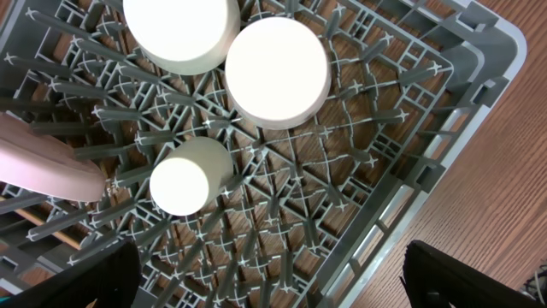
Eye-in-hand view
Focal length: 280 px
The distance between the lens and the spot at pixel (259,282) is 373 millimeters.
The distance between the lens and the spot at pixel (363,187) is 349 millimeters.
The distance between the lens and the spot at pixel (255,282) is 375 millimeters.
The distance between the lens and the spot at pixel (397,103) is 338 millimeters.
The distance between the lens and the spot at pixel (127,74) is 292 millimeters.
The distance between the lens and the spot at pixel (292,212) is 361 millimeters.
